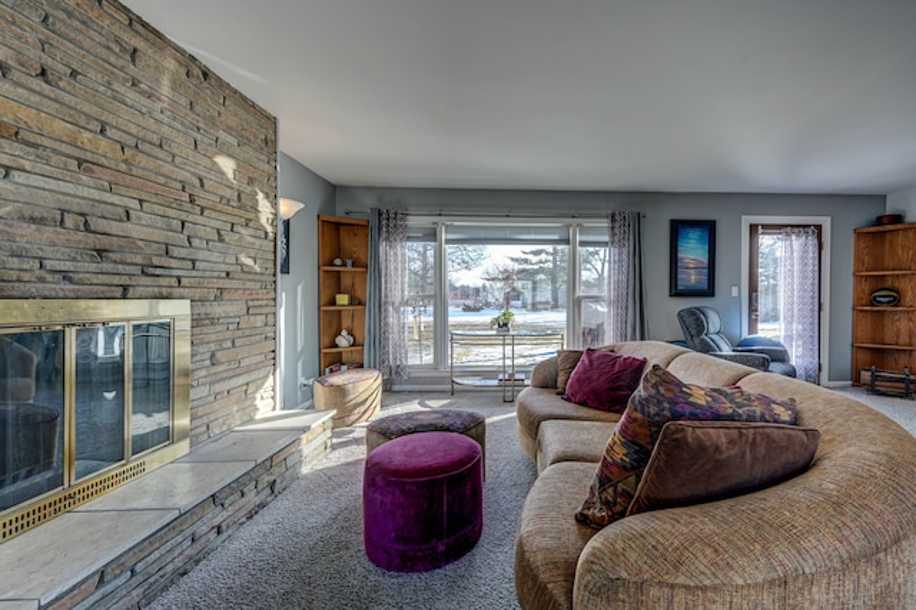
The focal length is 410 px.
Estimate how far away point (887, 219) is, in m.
4.742
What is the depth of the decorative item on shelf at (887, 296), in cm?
473.0
